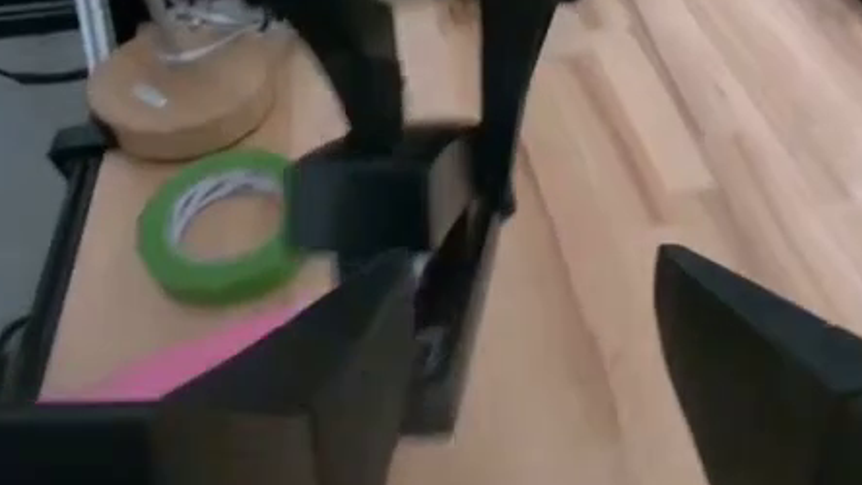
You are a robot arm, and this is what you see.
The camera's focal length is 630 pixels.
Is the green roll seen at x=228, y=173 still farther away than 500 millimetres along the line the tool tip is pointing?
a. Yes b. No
b.
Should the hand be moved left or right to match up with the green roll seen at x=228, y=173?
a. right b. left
b.
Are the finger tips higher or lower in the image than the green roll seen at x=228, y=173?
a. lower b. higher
a.
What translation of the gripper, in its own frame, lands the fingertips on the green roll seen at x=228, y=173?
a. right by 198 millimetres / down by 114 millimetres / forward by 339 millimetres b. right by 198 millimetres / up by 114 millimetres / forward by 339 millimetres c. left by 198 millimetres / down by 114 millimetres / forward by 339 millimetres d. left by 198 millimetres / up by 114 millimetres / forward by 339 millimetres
c.
